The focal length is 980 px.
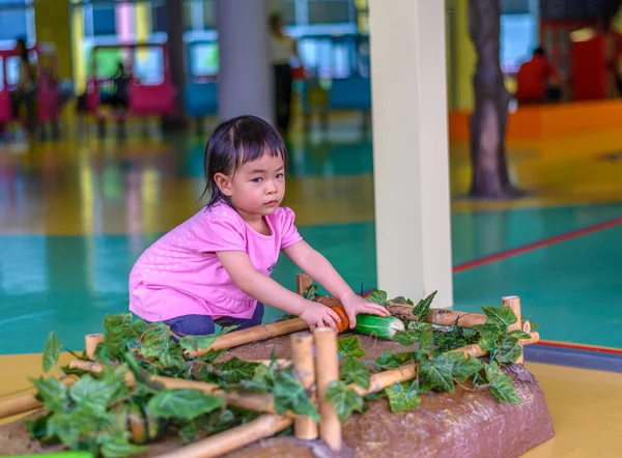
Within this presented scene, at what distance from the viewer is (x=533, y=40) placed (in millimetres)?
24453

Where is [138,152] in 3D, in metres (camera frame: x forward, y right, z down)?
(12.87, -2.26, -1.00)

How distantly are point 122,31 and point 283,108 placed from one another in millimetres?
12063

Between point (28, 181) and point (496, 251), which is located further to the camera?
point (28, 181)

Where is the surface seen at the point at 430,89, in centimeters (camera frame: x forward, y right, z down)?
(375, 46, -53)

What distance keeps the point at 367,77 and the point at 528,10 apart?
1041 centimetres

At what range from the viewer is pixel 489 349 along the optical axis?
2.51 m

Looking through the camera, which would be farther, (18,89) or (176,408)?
(18,89)

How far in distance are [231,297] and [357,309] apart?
42 cm

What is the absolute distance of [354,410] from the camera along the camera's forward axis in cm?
219

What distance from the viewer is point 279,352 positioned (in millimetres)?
2689

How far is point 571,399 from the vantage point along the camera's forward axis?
2.85 m

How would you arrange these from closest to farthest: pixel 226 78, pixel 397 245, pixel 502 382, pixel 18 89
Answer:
pixel 502 382 < pixel 397 245 < pixel 226 78 < pixel 18 89

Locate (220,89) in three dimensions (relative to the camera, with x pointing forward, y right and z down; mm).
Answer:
(6867, -634, -974)

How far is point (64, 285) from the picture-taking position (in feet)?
15.8

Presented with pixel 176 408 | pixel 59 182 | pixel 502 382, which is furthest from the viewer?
pixel 59 182

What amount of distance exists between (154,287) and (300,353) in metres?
1.01

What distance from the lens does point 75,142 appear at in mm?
14992

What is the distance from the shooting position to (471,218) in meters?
6.56

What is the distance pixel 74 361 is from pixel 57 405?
16.8 inches

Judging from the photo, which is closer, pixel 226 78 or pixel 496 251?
pixel 496 251

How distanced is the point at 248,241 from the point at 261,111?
4029 mm

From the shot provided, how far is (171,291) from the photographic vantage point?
9.50ft
